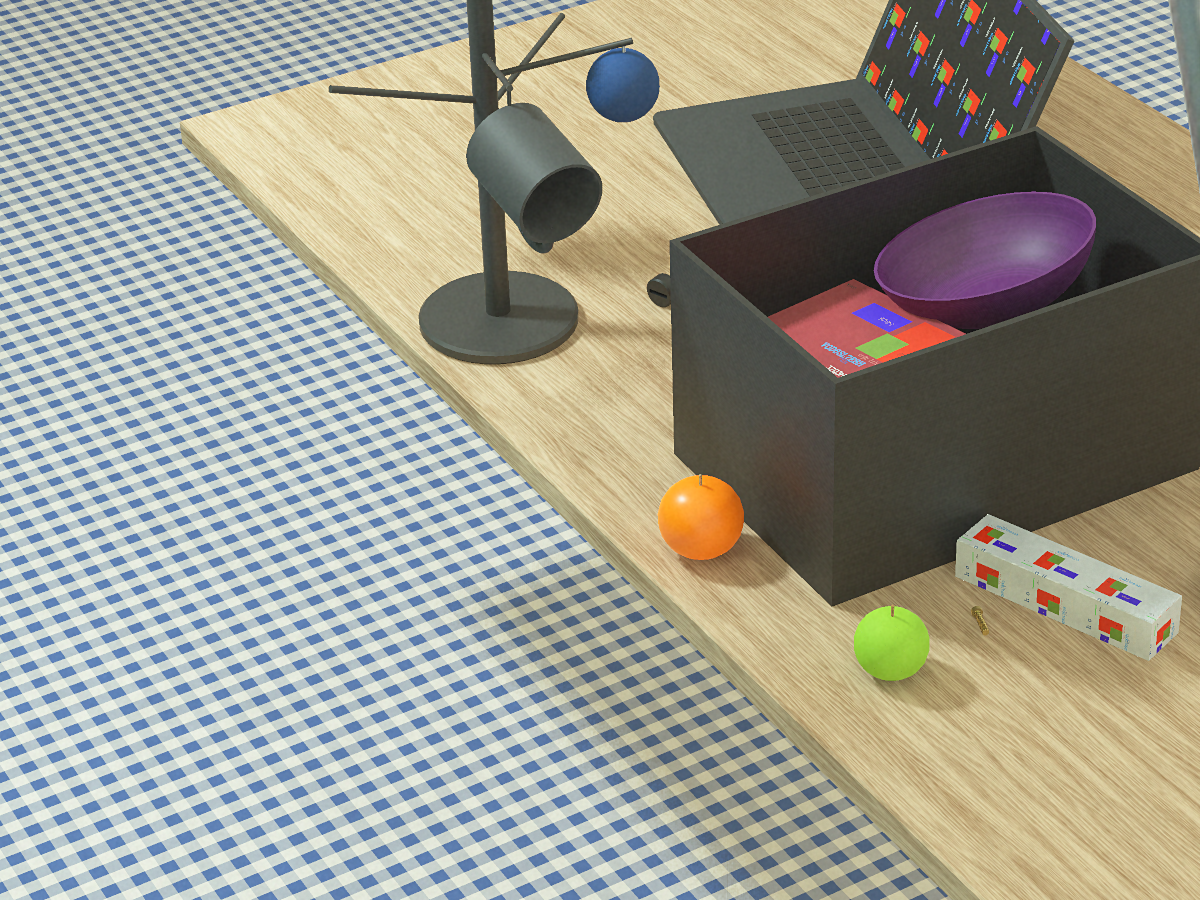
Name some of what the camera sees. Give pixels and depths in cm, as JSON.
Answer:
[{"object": "ball", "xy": [622, 85], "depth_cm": 262.1}, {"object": "bolt", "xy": [980, 619], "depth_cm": 239.9}]

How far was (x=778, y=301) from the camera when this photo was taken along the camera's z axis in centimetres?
258.3

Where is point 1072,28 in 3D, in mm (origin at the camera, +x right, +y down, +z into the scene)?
(807, -719, 5031)

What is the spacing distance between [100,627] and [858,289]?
1.505 meters

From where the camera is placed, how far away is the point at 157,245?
178.21 inches

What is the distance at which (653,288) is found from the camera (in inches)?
110.91

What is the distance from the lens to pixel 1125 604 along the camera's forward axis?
2.357 metres

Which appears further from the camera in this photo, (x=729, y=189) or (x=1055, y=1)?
(x=1055, y=1)

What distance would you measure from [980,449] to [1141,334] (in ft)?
0.557

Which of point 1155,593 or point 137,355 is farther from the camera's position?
point 137,355

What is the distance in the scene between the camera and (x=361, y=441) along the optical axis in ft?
13.345

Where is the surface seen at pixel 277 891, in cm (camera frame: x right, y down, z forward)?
(-36.4, 49.9, 332.8)

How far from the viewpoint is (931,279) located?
257.7 centimetres

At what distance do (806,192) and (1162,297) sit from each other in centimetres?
60.5

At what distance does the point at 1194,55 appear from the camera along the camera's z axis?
2167 millimetres

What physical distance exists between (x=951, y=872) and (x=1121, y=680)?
0.265 m

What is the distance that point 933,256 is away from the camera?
2.590 meters

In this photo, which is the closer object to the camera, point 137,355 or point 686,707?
point 686,707
